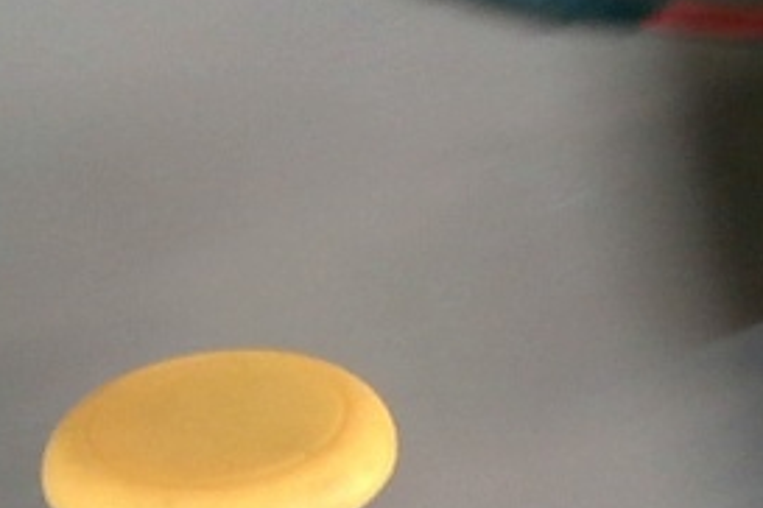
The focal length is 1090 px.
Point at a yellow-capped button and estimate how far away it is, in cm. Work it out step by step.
Pixel: (224, 453)
Opposite edges: (46, 454), (395, 454)
Apparent span = 395 - 46 = 349 px
Actual span ≈ 3.8 cm
Depth = focal length · actual span / apparent span = 1090 · 3.8 / 349 = 11.9 cm
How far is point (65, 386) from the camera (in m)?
0.249
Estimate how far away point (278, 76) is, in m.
0.228
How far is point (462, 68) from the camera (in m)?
0.233
